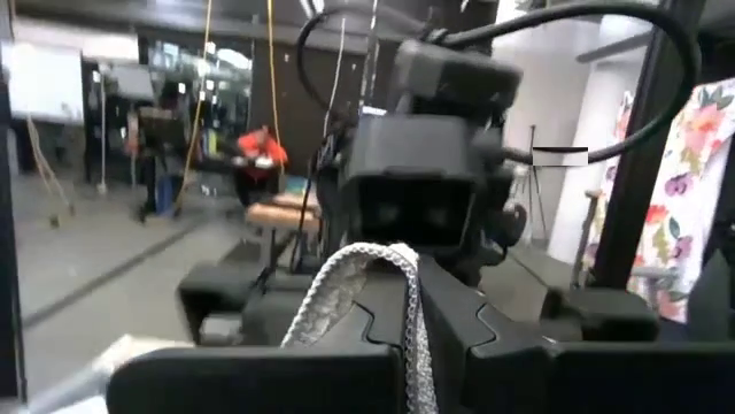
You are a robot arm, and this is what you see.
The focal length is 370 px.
[INFO] point (536, 73) distance from lens: 4.35 m.
[INFO] estimated depth of point (590, 78): 4.06 m.
[INFO] est. distance point (526, 276) to point (186, 35): 4.53 m.
[INFO] point (536, 73) to point (187, 207) dist: 4.42 m.
